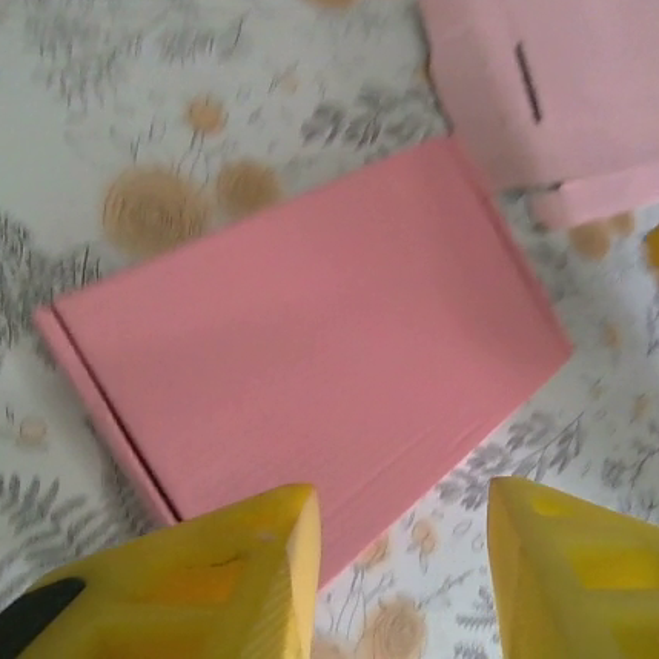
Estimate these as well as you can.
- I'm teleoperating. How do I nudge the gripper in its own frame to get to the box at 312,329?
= 3.4cm to the left, 4.2cm down and 13.2cm forward.
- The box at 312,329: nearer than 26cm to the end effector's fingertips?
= Yes.
